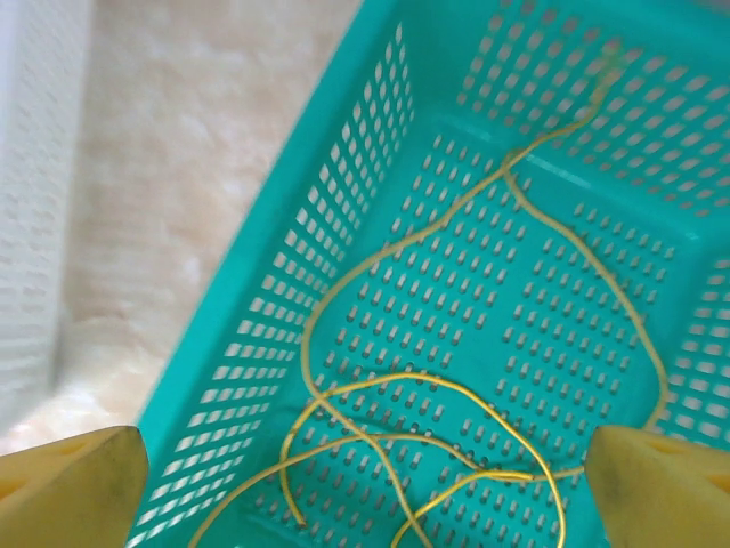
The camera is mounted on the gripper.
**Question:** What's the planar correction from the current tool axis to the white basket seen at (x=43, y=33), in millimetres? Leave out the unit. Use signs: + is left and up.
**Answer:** [157, 86]

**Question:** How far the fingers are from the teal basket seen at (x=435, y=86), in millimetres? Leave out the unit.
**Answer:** 227

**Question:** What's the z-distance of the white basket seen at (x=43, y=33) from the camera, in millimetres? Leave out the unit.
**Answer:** 217

